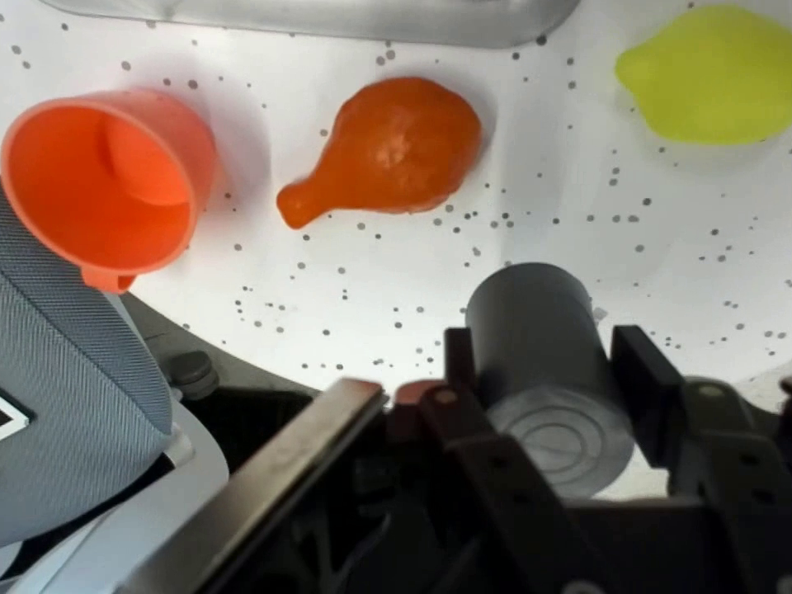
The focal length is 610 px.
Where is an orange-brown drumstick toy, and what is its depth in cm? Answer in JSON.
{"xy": [399, 152], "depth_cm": 18.9}
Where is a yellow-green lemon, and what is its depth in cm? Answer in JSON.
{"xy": [725, 79], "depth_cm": 17.2}
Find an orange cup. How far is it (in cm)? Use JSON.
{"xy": [108, 177], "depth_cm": 22.0}
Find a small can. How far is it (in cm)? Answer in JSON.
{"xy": [534, 330], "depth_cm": 16.2}
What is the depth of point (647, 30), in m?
0.193
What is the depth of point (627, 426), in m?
0.147
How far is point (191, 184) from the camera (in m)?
0.184
